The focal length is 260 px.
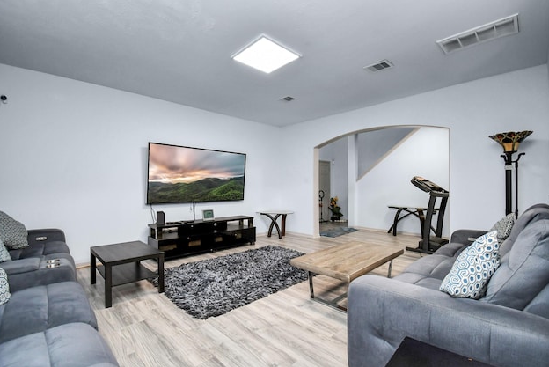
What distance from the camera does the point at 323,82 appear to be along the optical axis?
375 centimetres

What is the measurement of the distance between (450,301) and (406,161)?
6.01 metres

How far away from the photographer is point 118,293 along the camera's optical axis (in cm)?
279

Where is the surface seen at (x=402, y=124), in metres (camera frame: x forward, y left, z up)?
(4.47, -2.20, 1.02)

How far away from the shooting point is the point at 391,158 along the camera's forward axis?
22.6 ft

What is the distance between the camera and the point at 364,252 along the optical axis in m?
2.91

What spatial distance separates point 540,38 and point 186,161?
4941 millimetres

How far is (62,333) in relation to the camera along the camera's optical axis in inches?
49.7

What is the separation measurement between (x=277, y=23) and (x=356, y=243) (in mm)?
2668

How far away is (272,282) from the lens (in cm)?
310

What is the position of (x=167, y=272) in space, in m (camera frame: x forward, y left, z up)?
(3.43, 1.43, -1.19)

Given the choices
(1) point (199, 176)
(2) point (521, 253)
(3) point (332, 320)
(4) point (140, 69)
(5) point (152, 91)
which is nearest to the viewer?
(2) point (521, 253)

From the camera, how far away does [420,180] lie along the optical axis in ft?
15.1

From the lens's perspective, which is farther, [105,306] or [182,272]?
[182,272]

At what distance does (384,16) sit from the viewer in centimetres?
230

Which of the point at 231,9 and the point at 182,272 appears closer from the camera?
the point at 231,9

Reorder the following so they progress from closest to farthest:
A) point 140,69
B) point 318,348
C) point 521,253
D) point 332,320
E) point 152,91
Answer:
1. point 521,253
2. point 318,348
3. point 332,320
4. point 140,69
5. point 152,91

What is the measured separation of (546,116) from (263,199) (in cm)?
491

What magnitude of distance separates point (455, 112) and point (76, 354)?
16.1 ft

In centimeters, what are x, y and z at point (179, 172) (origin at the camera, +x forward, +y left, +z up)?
(464, 172, 21)

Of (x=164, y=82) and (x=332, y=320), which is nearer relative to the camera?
(x=332, y=320)

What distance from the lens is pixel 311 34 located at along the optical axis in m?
2.55

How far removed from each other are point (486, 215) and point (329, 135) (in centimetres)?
302
